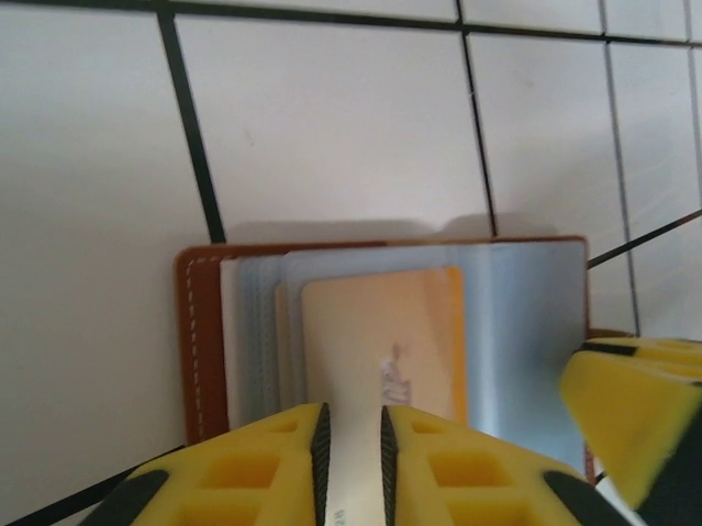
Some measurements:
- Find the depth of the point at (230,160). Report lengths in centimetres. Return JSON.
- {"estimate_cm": 10.6}
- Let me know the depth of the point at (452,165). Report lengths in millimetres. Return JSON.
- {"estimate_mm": 147}
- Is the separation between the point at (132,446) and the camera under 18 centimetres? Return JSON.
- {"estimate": true}
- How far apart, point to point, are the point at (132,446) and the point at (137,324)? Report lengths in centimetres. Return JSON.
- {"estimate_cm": 2.7}
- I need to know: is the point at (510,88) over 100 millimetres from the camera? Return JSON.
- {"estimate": true}
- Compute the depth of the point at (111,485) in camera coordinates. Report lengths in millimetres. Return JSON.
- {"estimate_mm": 91}
